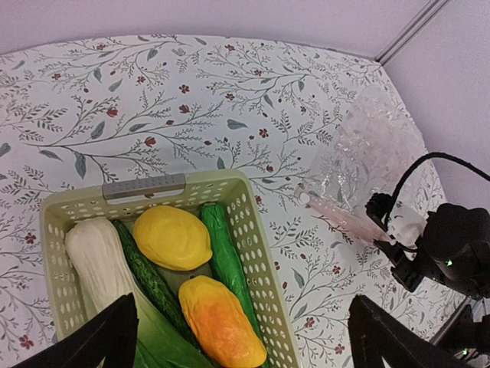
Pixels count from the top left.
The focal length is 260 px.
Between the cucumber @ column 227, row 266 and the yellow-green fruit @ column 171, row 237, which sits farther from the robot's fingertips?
the cucumber
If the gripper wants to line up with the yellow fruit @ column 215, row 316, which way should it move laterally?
left
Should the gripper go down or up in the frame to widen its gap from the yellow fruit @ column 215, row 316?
up
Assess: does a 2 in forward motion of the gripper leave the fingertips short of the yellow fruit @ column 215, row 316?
yes
